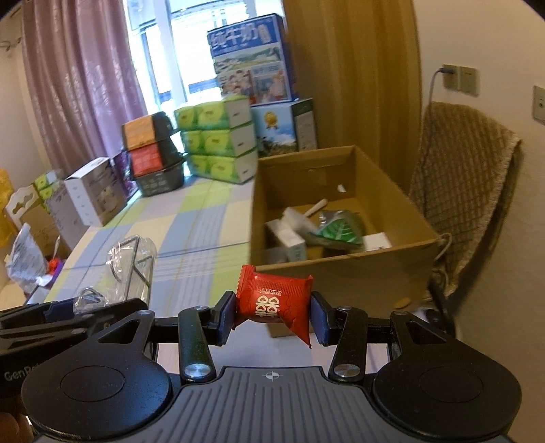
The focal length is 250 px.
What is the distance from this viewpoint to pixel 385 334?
0.083 metres

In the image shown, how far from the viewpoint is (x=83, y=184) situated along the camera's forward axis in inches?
23.65

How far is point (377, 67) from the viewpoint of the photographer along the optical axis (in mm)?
707

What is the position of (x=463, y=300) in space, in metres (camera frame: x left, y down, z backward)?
(-0.745, 0.250, -0.759)

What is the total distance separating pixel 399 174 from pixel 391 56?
49.8 centimetres

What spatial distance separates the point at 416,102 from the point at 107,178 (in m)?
1.149

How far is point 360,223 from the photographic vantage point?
0.486 meters

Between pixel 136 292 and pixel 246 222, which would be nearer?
pixel 136 292

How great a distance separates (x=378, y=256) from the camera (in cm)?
24.6

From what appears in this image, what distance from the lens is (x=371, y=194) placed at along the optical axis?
0.464 meters

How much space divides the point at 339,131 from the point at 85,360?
945mm

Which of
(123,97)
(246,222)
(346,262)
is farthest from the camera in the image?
(123,97)

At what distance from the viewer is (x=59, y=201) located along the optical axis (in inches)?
42.37

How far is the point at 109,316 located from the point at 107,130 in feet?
6.143

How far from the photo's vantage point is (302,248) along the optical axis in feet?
1.242

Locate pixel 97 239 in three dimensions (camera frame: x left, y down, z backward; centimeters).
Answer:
(51.8, 1.2, -64.1)

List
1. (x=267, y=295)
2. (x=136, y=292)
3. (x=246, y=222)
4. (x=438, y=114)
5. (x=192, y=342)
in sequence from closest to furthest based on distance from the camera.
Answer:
(x=192, y=342) → (x=267, y=295) → (x=136, y=292) → (x=246, y=222) → (x=438, y=114)

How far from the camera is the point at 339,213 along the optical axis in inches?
16.99

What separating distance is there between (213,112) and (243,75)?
15.7cm

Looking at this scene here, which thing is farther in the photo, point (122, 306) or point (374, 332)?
point (122, 306)

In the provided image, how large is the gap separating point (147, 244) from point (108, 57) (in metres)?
1.823

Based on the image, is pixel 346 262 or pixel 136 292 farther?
pixel 346 262

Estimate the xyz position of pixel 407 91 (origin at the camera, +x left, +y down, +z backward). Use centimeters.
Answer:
(-52.5, -55.2, -76.2)
